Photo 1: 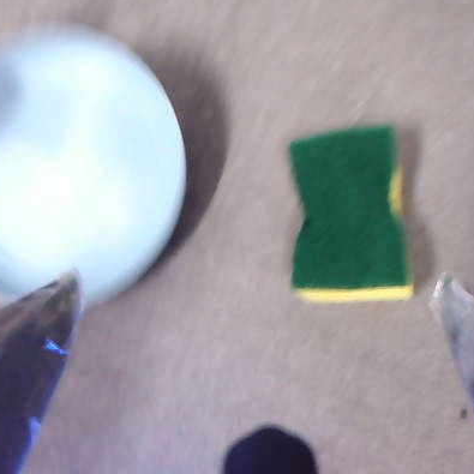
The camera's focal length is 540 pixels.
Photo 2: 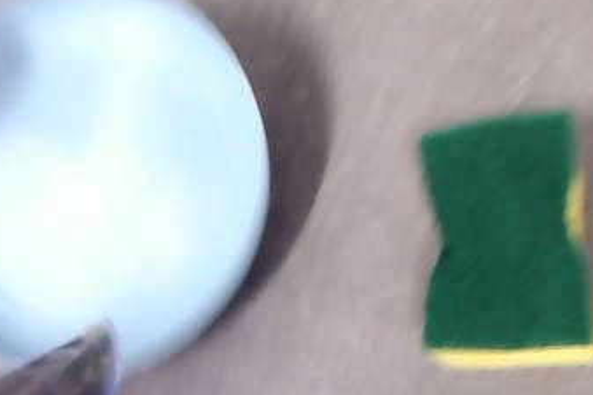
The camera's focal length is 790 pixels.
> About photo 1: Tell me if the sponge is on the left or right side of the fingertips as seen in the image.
right
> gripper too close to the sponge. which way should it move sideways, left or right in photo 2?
left
